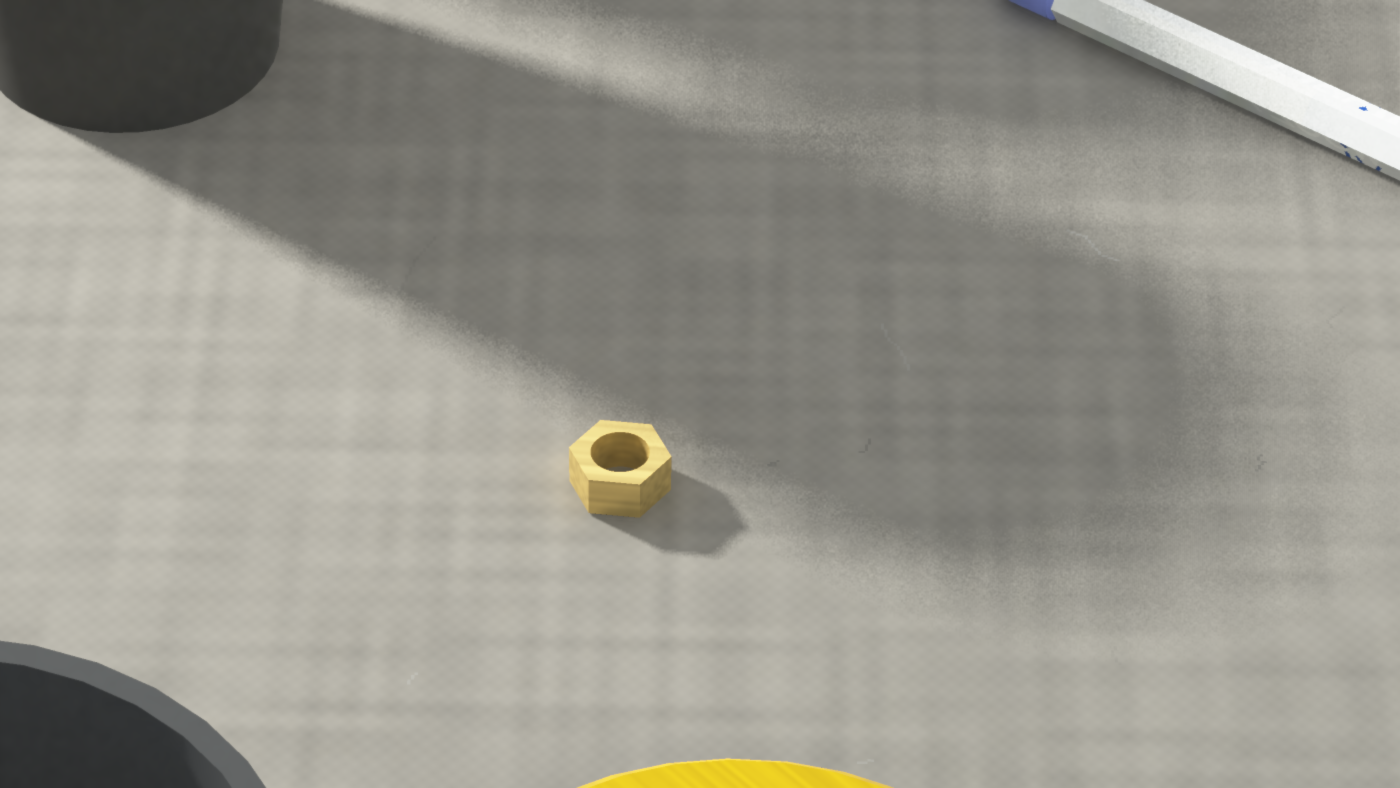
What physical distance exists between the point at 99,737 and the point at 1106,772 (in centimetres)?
18.1

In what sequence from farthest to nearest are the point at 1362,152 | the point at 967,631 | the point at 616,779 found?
the point at 1362,152
the point at 967,631
the point at 616,779

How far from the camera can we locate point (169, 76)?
681 millimetres

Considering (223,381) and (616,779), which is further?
(223,381)

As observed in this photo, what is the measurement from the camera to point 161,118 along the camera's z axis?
687mm

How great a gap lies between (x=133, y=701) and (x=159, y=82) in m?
0.25

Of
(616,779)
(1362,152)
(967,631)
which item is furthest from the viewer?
(1362,152)

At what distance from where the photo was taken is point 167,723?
1.451 ft

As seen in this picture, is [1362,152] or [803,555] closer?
[803,555]

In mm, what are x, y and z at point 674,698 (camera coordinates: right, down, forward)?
(-3, 42, 597)

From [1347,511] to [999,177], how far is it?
89 mm

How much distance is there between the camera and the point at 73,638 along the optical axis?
604 millimetres

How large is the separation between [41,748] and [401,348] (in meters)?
0.20

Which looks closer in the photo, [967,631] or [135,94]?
[967,631]

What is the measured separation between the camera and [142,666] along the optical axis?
0.60 metres

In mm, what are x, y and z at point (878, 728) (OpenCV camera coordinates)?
(24, 46, 593)

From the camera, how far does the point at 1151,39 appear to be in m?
0.70

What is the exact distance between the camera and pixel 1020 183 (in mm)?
682

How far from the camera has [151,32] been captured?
0.67 m

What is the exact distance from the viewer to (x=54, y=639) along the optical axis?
60.4 cm

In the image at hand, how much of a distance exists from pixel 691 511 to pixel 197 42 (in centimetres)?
11.8

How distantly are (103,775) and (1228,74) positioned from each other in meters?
0.29

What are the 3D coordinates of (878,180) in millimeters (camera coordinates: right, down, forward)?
(28, -33, 682)
